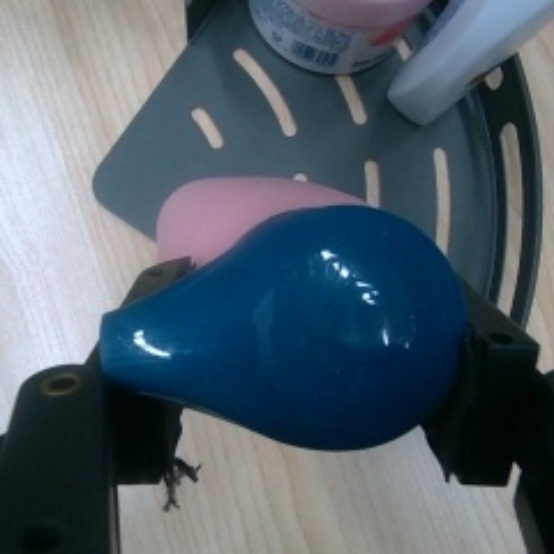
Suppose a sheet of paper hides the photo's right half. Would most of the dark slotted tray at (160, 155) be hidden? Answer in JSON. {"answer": "no"}
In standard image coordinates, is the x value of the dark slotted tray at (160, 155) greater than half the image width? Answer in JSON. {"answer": "no"}
